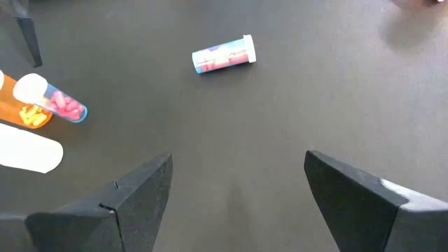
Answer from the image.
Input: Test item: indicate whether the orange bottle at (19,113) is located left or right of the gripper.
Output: Left.
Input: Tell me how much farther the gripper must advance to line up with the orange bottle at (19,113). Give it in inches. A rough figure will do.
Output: 5 in.
